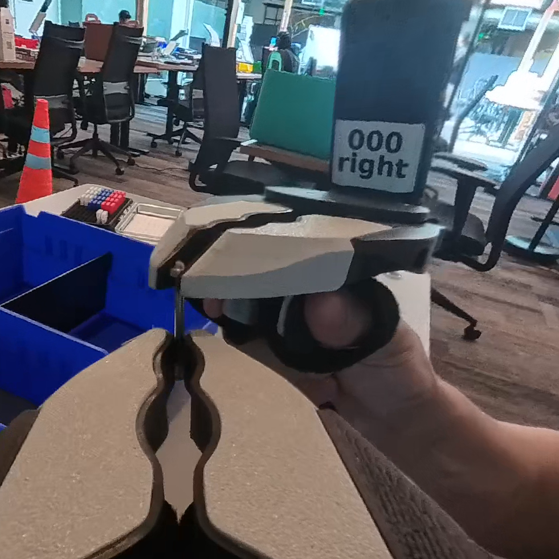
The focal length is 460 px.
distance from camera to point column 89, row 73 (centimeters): 345.8
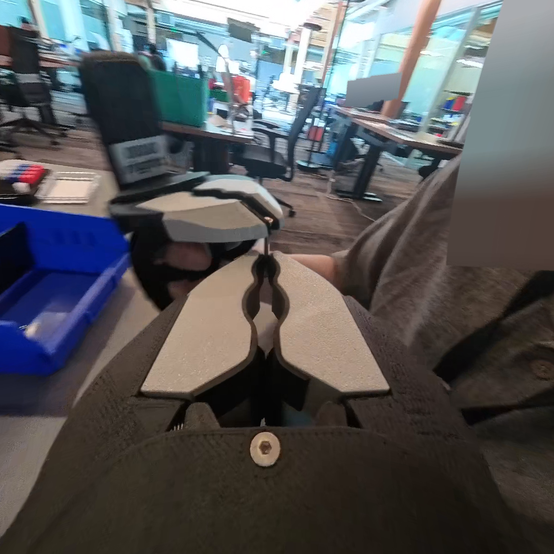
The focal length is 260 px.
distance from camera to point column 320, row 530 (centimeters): 4.1
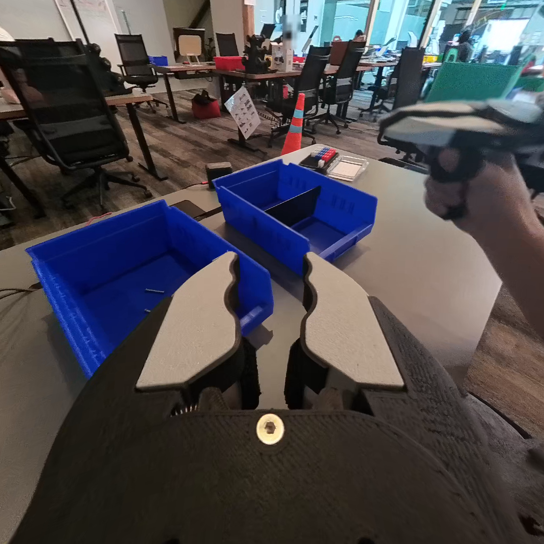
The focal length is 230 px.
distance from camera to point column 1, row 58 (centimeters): 118.8
